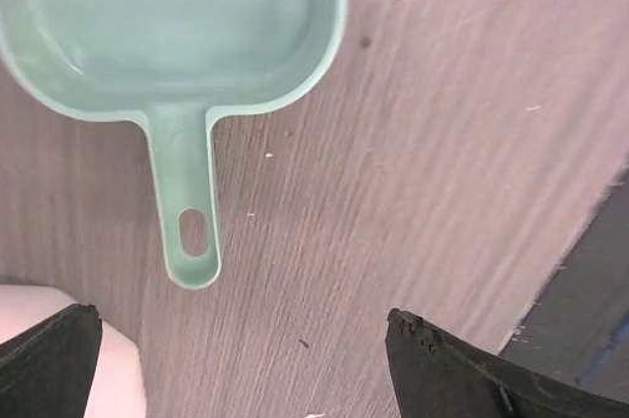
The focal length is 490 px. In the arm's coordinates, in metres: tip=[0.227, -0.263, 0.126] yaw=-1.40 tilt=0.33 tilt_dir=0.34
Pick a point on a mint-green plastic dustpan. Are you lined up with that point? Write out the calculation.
Mint-green plastic dustpan: pixel (179, 30)
Going straight down, the gripper lands at: (258, 172)
Gap right in the image ≈ -0.035 m
Gap up in the image ≈ 0.067 m
Image right, in the arm's axes = (cos(yaw), sin(yaw)) = (cos(-1.40), sin(-1.40)) = (0.170, -0.985)
Image up, in the arm's axes = (-sin(yaw), cos(yaw)) = (0.985, 0.170)
Move = gap right × image right + gap up × image up = -0.035 × (0.170, -0.985) + 0.067 × (0.985, 0.170) = (0.060, 0.046) m
Target = tip + move = (0.227, -0.263) + (0.060, 0.046) = (0.287, -0.217) m
Distance to move = √(0.060² + 0.046²) = 0.076 m
Lined up (within 0.02 m)? 0.076 ≥ 0.02, so no
